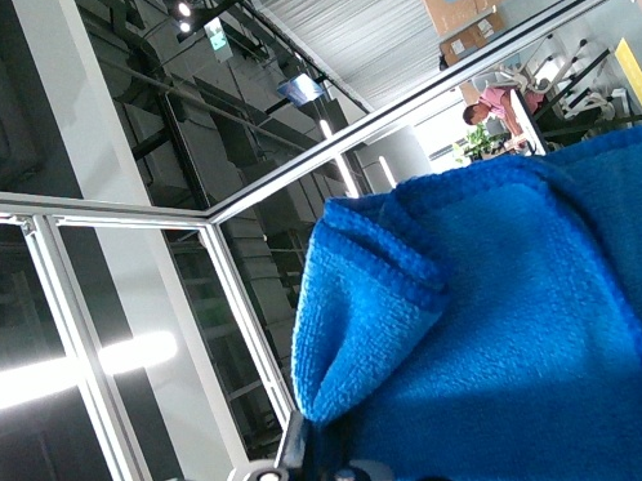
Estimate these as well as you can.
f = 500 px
- What's the front-to-back distance from the spot at pixel (x=569, y=275) to the spot at pixel (x=504, y=45), relative to the camera, in centimetres?
- 97.1 cm
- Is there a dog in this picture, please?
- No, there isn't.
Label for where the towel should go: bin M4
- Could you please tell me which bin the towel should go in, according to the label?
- Bin M4
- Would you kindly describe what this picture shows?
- A tilted view of an indoor workspace shows a bright blue towel close to the camera, with metal-framed glass panels, ceiling lights and a person in a pink top seated in the background.
- The spot at pixel (x=518, y=49) is how far from the spot at pixel (x=315, y=319), in centimetres?
- 116.2 cm
- How far is the spot at pixel (x=504, y=45) to the towel near (x=544, y=369), in centimetres?
- 114.4 cm
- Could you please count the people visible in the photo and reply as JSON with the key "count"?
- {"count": 1}
